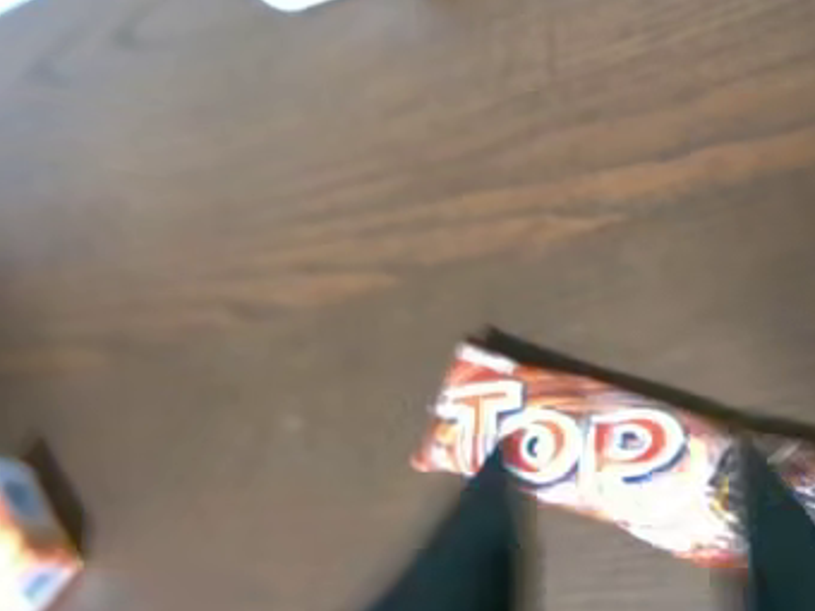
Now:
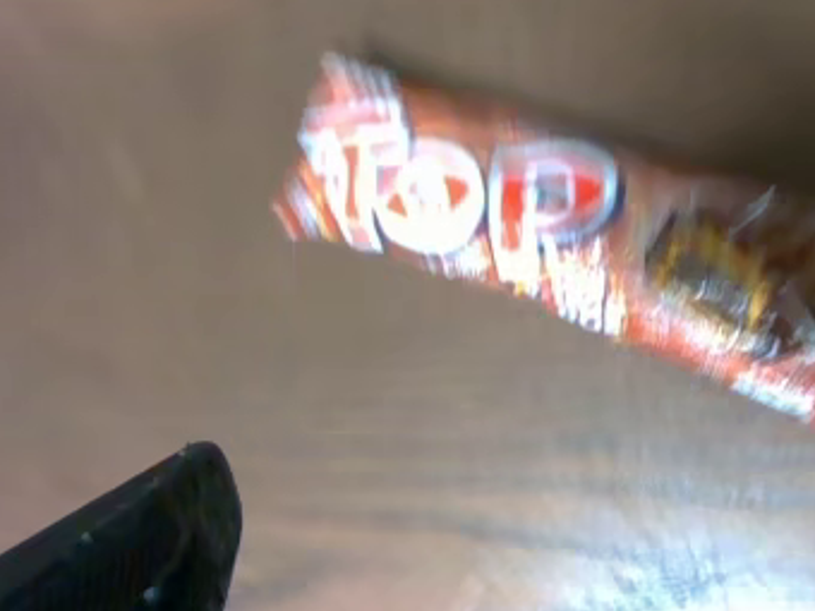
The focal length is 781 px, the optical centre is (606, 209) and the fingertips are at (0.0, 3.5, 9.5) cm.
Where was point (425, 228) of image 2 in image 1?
[530, 468]
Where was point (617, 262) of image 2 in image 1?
[681, 495]
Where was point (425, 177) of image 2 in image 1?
[533, 432]
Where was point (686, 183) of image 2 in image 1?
[733, 439]
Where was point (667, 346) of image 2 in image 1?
[722, 560]
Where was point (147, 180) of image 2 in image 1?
[306, 431]
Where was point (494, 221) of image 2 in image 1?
[585, 464]
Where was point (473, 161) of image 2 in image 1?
[571, 422]
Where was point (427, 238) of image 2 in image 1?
[532, 475]
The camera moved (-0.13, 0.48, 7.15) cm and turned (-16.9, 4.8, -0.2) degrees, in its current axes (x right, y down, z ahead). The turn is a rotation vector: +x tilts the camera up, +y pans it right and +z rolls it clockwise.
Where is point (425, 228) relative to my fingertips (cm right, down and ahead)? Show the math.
Same point in image 1: (530, 468)
Lens distortion: small
With the camera's turn undone = (530, 468) rotated by (16.9, -4.8, 0.2) degrees = (468, 230)
Shift in x = 468 - 425 = 43 px
Pixels from centre = 468 - 606 = -138 px
Depth = (focal length * move right - pixels from centre * move ahead) / shift = (781 * (-0.13) - (-138) * 7.15) / 43 = (-101.53 - (-986.7)) / 43 = 885.17 / 43 = 20.6 cm
Right of the camera = (x - centre x) * depth / focal length = (425 - 606) * 20.6 / 781 = -4.8 cm
Down from the camera = (y - centre y) * depth / focal length = (228 - 209) * 20.6 / 781 = 0.5 cm
From the fingertips = (right, down, depth) - fingertips = (-4.8, 0.5, 20.6) - (0.0, 3.5, 9.5) = (-4.8, -3.0, 11.1) cm
Between the fingers? no
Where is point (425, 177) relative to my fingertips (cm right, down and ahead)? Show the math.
Same point in image 1: (533, 432)
Lens distortion: small
With the camera's turn undone = (533, 432) rotated by (16.9, -4.8, 0.2) degrees = (470, 196)
Shift in x = 470 - 425 = 45 px
Pixels from centre = 470 - 606 = -136 px
Depth = (focal length * move right - pixels from centre * move ahead) / shift = (781 * (-0.13) - (-136) * 7.15) / 45 = (-101.53 - (-972.4)) / 45 = 870.87 / 45 = 19.4 cm
Right of the camera = (x - centre x) * depth / focal length = (425 - 606) * 19.4 / 781 = -4.5 cm
Down from the camera = (y - centre y) * depth / focal length = (177 - 209) * 19.4 / 781 = -0.8 cm
From the fingertips = (right, down, depth) - fingertips = (-4.5, -0.8, 19.4) - (0.0, 3.5, 9.5) = (-4.5, -4.3, 9.9) cm
Between the fingers? no
